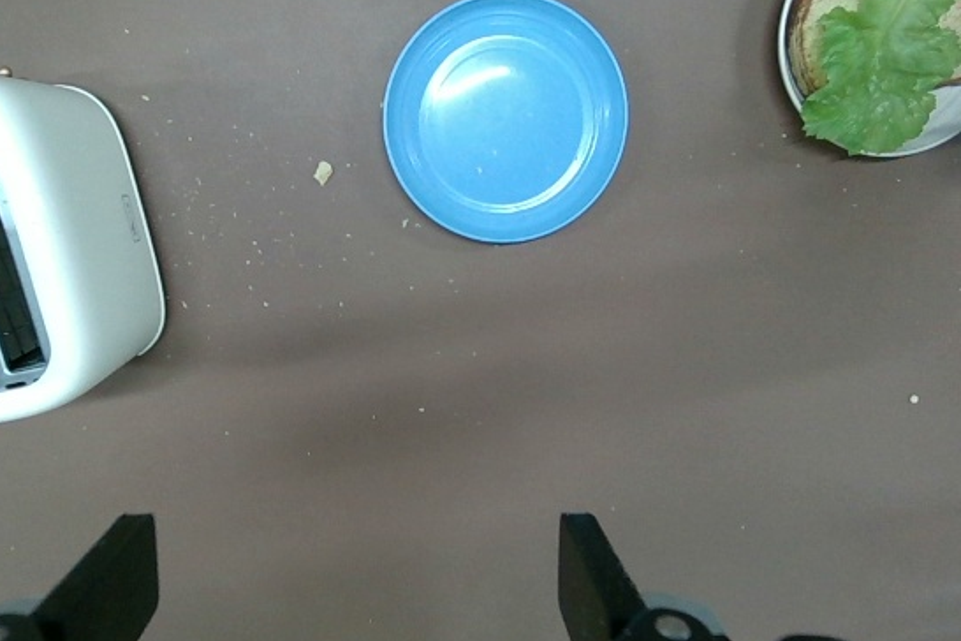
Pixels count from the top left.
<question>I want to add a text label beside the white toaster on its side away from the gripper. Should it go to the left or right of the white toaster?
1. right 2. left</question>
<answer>2.</answer>
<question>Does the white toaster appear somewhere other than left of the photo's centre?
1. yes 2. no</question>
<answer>2.</answer>
